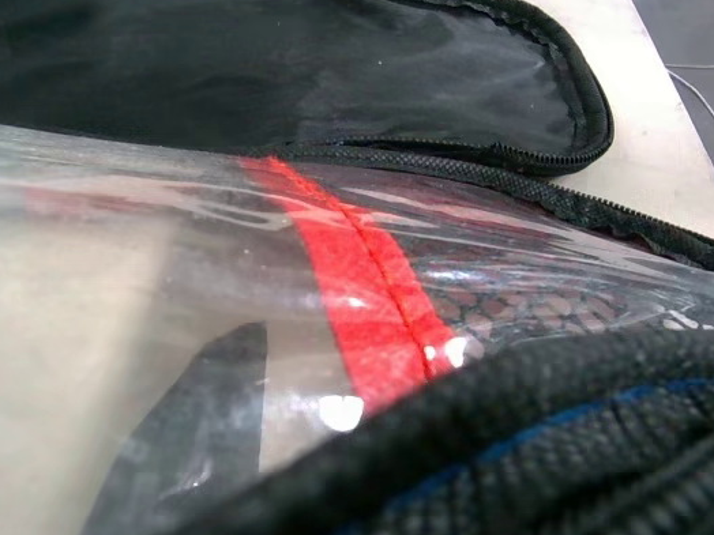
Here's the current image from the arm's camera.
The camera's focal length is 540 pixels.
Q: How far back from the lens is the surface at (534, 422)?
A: ~8.1 centimetres
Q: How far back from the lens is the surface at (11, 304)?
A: ~11.6 centimetres
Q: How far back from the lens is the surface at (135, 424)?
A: ~11.1 centimetres
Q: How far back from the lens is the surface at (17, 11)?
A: ~20.9 centimetres
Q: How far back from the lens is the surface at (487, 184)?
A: ~16.1 centimetres
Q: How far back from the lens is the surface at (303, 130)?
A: ~18.7 centimetres
